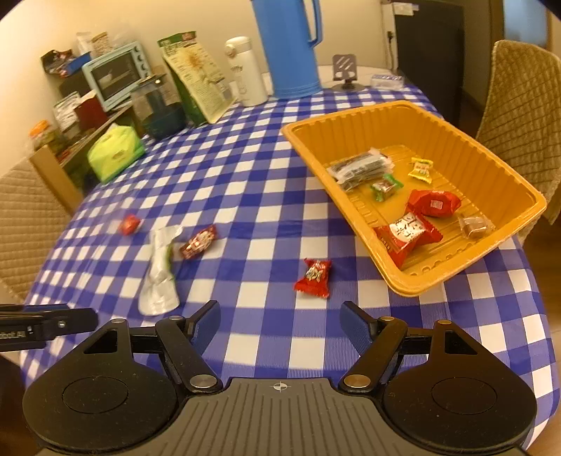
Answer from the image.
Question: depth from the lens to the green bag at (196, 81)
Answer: About 53.7cm.

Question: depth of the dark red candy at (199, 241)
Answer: About 29.3cm.

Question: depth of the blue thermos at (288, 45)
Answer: About 49.0cm.

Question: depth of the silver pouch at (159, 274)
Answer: About 26.7cm.

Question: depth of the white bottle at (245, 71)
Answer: About 52.6cm.

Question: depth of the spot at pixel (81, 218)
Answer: About 44.9cm.

